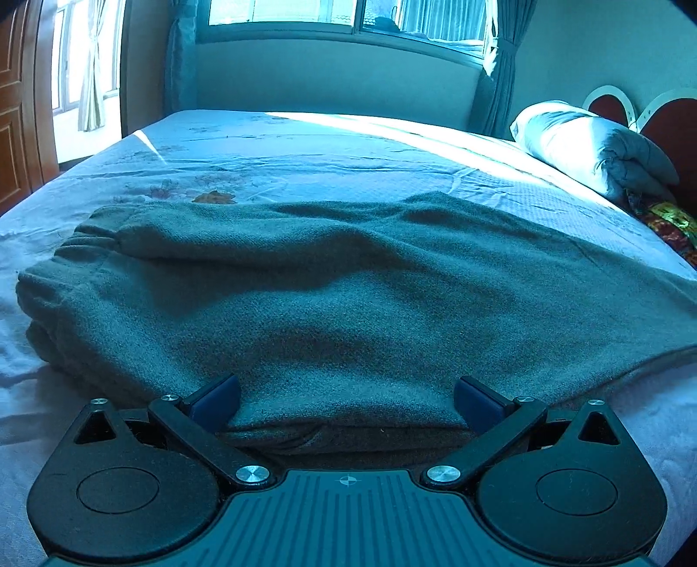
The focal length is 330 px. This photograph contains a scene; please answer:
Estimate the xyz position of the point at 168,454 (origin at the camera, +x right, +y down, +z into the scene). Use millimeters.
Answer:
(-42, 35, 62)

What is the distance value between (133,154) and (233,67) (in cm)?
117.2

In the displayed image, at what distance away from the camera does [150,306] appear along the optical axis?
0.146 meters

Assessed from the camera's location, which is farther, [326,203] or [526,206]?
[526,206]

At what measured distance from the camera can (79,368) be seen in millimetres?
110

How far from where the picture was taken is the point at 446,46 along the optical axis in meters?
1.410

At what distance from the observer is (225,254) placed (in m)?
0.185

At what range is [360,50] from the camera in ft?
4.287

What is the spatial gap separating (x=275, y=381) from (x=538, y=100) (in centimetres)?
217.8

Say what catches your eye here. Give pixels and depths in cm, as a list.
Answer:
- grey pants (349,288): 18.6 cm
- waistband (87,240): 16.1 cm
- bed (331,153): 51.9 cm

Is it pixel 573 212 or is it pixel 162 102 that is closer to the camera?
pixel 573 212

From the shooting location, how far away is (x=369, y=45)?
1.296 meters

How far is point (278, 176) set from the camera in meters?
0.404

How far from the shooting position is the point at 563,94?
4.274ft

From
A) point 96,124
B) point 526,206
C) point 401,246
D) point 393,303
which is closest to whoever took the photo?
point 393,303

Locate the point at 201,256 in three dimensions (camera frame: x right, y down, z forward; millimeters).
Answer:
(-88, -28, 181)

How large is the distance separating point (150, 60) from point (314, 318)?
179.4cm

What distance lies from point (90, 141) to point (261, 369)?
3695 millimetres
